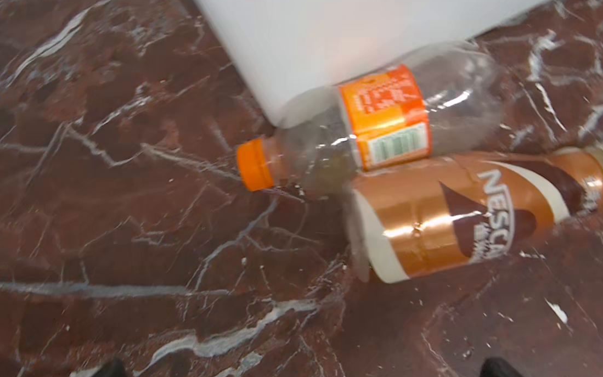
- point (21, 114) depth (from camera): 33 centimeters
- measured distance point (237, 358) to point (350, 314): 8 centimeters
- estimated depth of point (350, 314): 23 centimeters
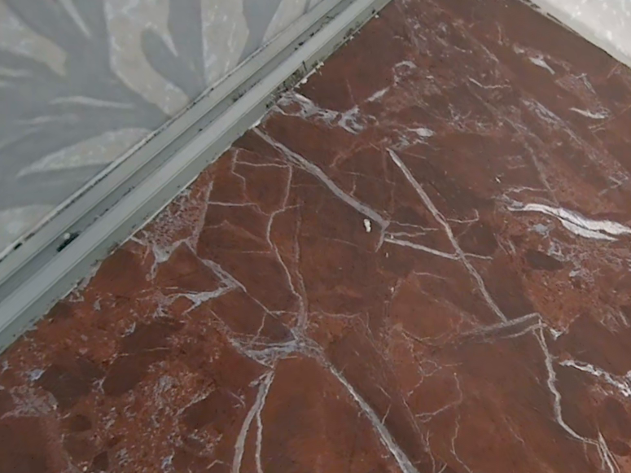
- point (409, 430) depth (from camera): 29 centimeters
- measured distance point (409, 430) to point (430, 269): 10 centimeters
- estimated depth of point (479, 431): 29 centimeters
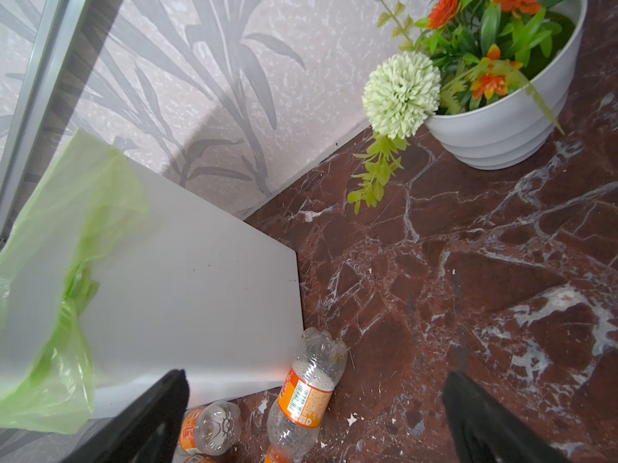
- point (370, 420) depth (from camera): 28 centimeters
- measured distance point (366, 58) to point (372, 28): 4 centimeters
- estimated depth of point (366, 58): 42 centimeters
